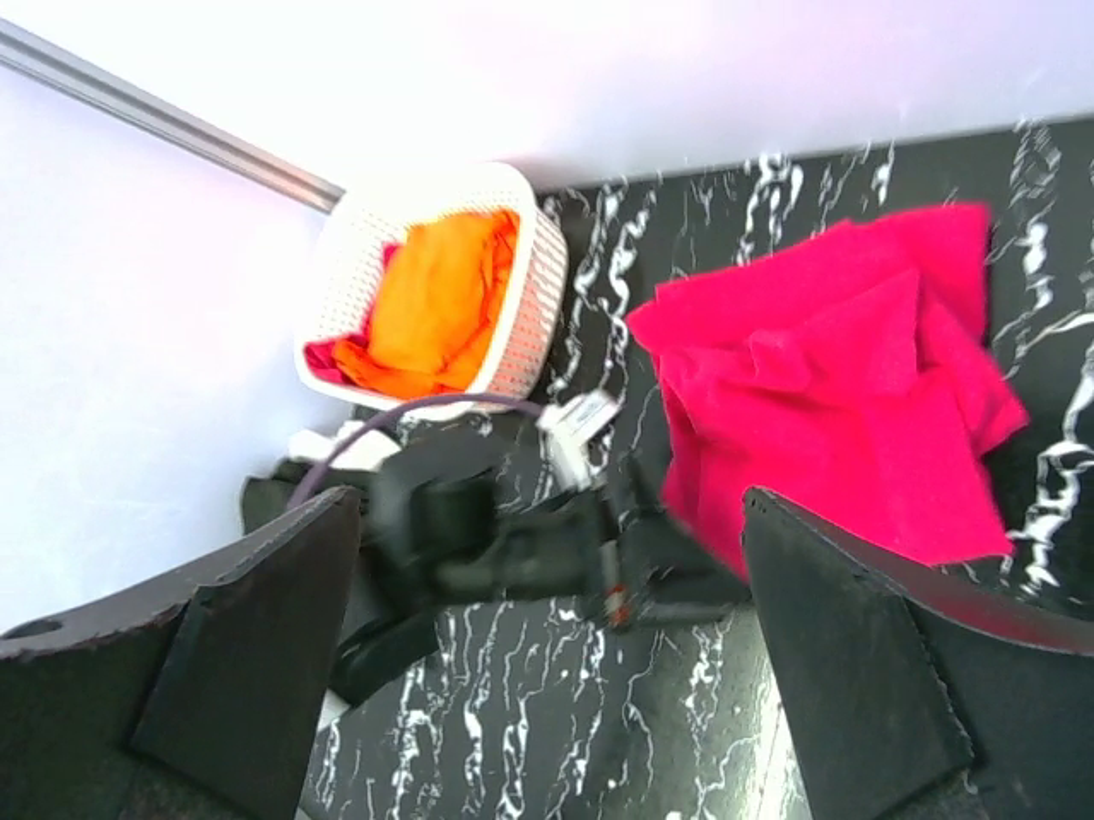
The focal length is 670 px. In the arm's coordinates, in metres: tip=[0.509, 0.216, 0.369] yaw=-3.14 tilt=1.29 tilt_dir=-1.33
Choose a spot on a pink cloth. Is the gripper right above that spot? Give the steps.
Pink cloth: at (829, 380)
Going straight down, the gripper lands at: (919, 589)
Error right in the picture ≈ -0.013 m
Error up in the picture ≈ 0.117 m
Picture right, in the arm's axes = (cos(yaw), sin(yaw)) = (cos(-3.14), sin(-3.14)) = (-1.000, -0.002)
Picture up, in the arm's axes = (-sin(yaw), cos(yaw)) = (0.002, -1.000)
Move = error right · picture right + error up · picture up = -0.013 · (-1.000, -0.002) + 0.117 · (0.002, -1.000) = (0.013, -0.117) m
New position = tip + move = (0.509, 0.216) + (0.013, -0.117) = (0.522, 0.099) m
Distance to move = √(0.013² + (-0.117)²) = 0.118 m
Lined up (within 0.02 m)? 0.118 ≥ 0.02, so no
